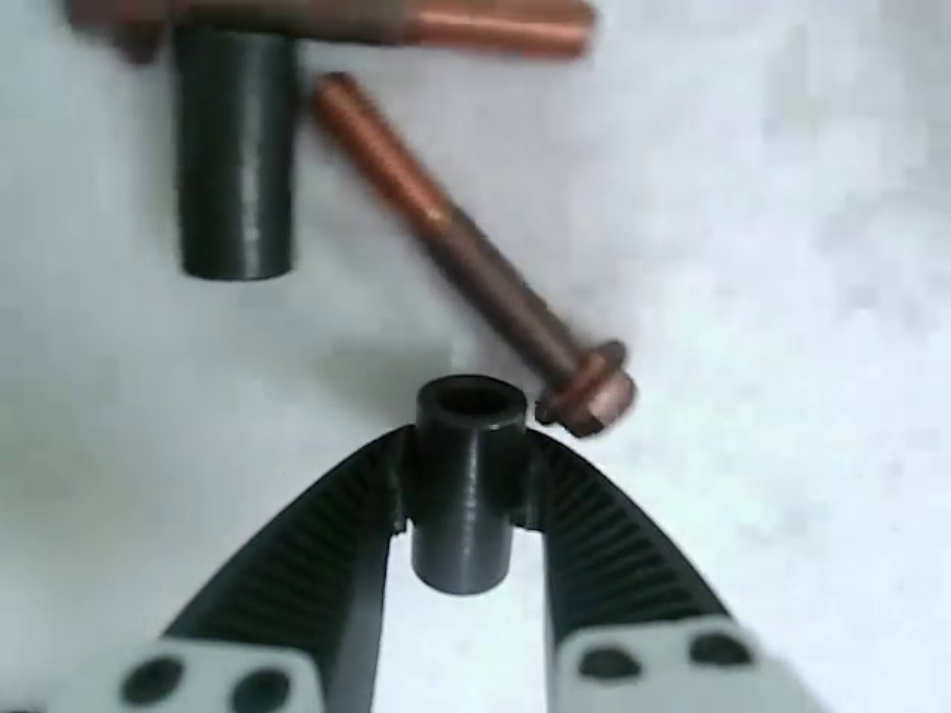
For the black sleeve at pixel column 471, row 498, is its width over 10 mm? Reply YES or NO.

YES.

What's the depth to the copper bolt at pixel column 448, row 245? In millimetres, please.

112 mm from the camera.

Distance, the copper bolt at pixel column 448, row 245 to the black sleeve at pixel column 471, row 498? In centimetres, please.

The distance is about 4.4 cm.

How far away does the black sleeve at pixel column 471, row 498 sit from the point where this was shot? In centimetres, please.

Roughly 11.6 cm from the viewpoint.

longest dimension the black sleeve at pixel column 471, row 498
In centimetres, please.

Estimated 4.0 cm.

